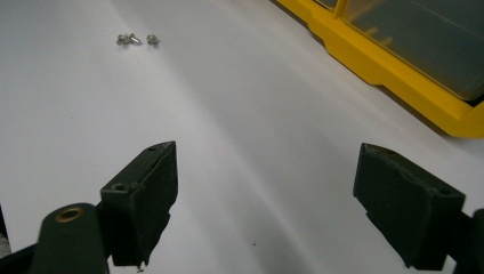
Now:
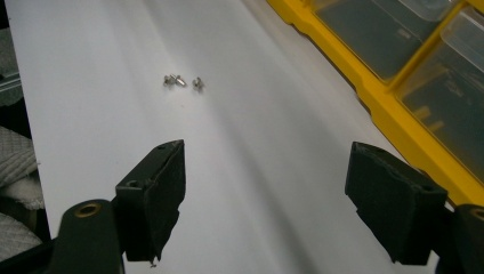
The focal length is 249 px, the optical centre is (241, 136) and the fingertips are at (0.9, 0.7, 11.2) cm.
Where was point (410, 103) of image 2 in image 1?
[359, 24]
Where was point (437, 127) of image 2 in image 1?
[388, 42]
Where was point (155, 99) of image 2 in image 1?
[110, 59]
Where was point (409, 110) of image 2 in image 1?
[358, 29]
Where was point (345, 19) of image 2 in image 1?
out of view
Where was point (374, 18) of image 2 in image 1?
out of view
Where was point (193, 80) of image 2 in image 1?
[147, 36]
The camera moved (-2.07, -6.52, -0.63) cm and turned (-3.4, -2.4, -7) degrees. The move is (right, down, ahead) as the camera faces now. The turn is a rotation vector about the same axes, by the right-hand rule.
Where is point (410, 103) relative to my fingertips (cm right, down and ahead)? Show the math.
Match in image 1: (359, 24)
Lens distortion: small
Corrected for the turn = (359, 24) rotated by (3.4, 2.4, 7) degrees = (390, 20)
Disparity in y = 20 − 103 = -83 px
Pixels from centre = 20 − 136 = -116 px
Depth = (focal length × move down − pixels from centre × move ahead) / disparity = (249 × (-6.52) − (-116) × (-0.63)) / (-83) = (-1623.48 − 73.08) / (-83) = -1696.56 / (-83) = 20.4 cm
Right of the camera ≈ 14.0 cm
Down from the camera ≈ -2.8 cm
From the fingertips = (right, down, depth) − fingertips = (14.0, -2.8, 20.4) − (0.9, 0.7, 11.2) = (13.1, -3.5, 9.2) cm
Between the fingers? no
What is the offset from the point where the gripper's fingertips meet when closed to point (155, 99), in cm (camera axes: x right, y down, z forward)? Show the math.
Match in image 1: (110, 59)
Lens distortion: small
Corrected for the turn = (110, 59) rotated by (3.4, 2.4, 7) degrees = (131, 29)
Disparity in y = 29 − 99 = -70 px
Pixels from centre = 29 − 136 = -107 px
Depth = (focal length × move down − pixels from centre × move ahead) / disparity = (249 × (-6.52) − (-107) × (-0.63)) / (-70) = (-1623.48 − 67.41) / (-70) = -1690.89 / (-70) = 24.2 cm
Right of the camera = (x − centre x) × depth / focal length = (155 − 241) × 24.2 / 249 = -8.4 cm
Down from the camera = (y − centre y) × depth / focal length = (99 − 136) × 24.2 / 249 = -3.6 cm
From the fingertips = (right, down, depth) − fingertips = (-8.4, -3.6, 24.2) − (0.9, 0.7, 11.2) = (-9.3, -4.3, 13.0) cm
Between the fingers? no
